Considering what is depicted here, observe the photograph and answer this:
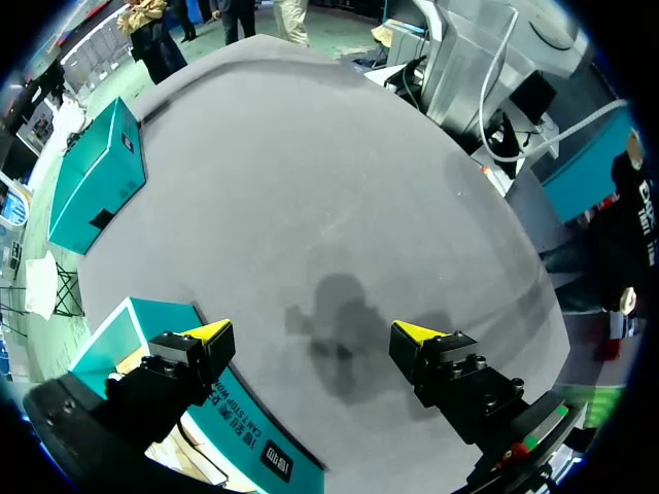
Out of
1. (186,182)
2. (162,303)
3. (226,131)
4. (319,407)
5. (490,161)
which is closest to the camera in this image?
(162,303)

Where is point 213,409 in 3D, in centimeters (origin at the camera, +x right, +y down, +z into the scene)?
(-12.2, 18.2, 17.0)

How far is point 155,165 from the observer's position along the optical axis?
14.88 inches

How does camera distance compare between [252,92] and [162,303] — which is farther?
[252,92]

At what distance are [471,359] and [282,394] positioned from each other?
0.948ft

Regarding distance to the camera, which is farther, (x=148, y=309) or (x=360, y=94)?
(x=360, y=94)

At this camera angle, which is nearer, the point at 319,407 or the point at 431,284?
the point at 319,407

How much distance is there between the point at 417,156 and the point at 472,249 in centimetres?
20.7

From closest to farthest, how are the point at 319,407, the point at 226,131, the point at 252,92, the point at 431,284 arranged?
1. the point at 319,407
2. the point at 431,284
3. the point at 226,131
4. the point at 252,92

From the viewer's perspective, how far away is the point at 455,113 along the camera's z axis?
0.579 metres

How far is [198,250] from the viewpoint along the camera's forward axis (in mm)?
323

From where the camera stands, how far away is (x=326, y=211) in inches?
13.50

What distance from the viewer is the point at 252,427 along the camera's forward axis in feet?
0.652

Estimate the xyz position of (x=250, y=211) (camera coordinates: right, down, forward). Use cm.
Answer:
(-11.8, -5.8, 34.3)

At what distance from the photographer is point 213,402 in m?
0.179

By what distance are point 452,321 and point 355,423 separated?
22.3 centimetres

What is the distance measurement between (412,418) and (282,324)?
26.7cm

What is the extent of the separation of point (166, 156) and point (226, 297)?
0.371 m

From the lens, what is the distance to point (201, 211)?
1.125 feet

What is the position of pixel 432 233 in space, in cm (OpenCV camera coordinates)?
(18.6, -2.3, 33.5)

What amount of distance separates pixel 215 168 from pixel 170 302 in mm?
262

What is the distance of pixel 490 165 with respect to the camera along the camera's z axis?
646 mm

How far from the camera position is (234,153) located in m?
0.378
